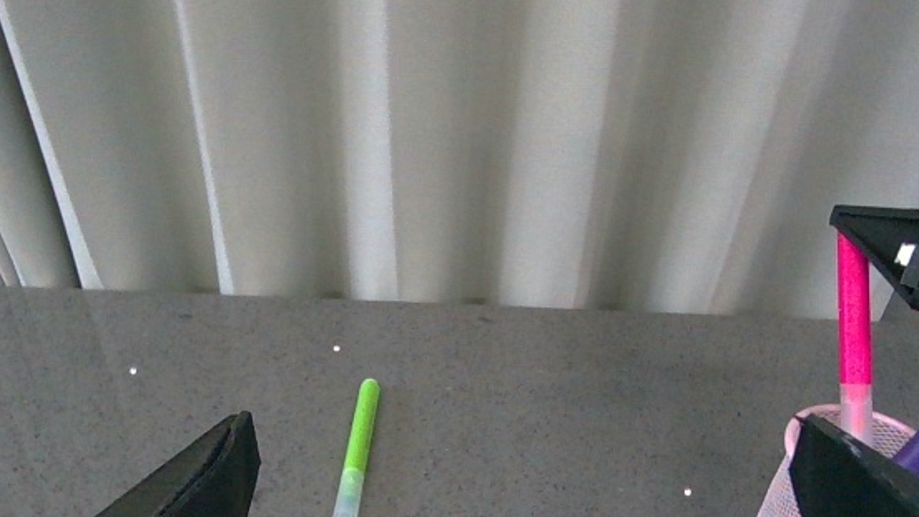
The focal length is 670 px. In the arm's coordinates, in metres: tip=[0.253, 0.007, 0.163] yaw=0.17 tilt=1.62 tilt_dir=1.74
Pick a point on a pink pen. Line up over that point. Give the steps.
Pink pen: pixel (851, 316)
Where the gripper would land: below the picture
Error right in the picture: about 0.194 m
Error up in the picture: about 0.212 m
Picture right, in the arm's axes = (cos(yaw), sin(yaw)) = (cos(0.17), sin(0.17)) = (0.986, 0.169)
Picture up, in the arm's axes = (-sin(yaw), cos(yaw)) = (-0.169, 0.986)
Move = error right * picture right + error up * picture up = 0.194 * (0.986, 0.169) + 0.212 * (-0.169, 0.986) = (0.155, 0.242) m
Goal = tip + move = (0.253, 0.007) + (0.155, 0.242) = (0.408, 0.249) m
Distance to move = sqrt(0.155^2 + 0.242^2) = 0.287 m
Already lined up (within 0.02 m)? 0.287 >= 0.02, so no
